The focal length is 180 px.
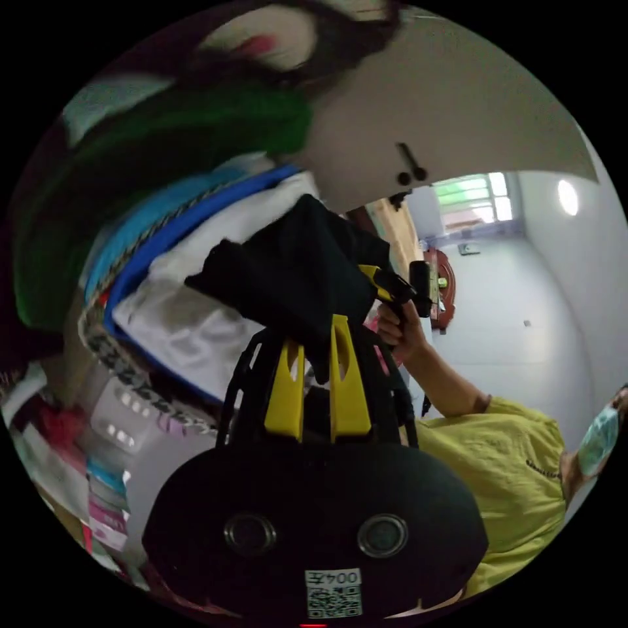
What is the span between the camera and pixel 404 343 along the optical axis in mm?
303
